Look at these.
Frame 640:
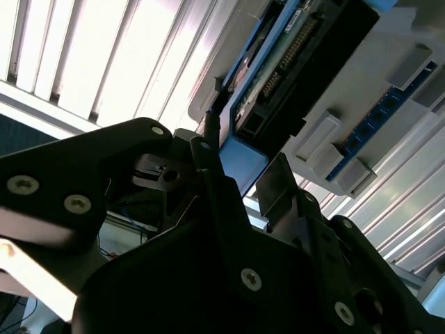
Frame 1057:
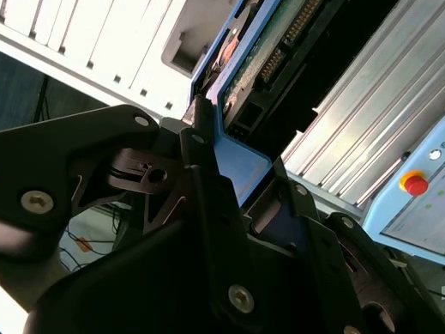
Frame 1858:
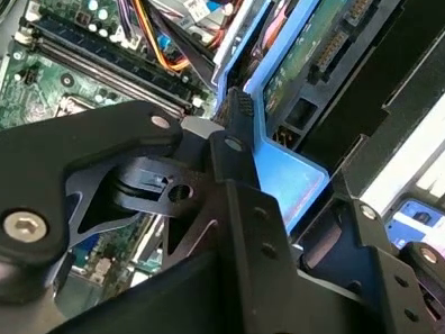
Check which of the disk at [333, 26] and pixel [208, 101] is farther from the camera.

pixel [208, 101]

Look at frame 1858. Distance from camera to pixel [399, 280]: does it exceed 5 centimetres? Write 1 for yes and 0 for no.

1

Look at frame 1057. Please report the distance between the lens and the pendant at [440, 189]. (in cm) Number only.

53.5

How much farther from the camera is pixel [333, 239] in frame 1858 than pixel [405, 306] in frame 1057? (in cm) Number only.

2.4

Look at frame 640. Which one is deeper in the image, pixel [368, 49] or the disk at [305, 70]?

pixel [368, 49]

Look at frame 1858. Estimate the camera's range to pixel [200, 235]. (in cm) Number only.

9.5

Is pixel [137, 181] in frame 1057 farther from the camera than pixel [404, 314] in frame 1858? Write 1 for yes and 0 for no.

1

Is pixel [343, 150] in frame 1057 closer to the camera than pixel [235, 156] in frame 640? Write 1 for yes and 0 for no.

0

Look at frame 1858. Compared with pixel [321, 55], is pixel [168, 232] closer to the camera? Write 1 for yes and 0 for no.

1

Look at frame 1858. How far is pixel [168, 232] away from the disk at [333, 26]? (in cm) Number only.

7.6

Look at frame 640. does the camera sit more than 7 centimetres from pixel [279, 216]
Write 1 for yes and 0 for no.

1

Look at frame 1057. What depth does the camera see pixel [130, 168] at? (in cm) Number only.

10.8

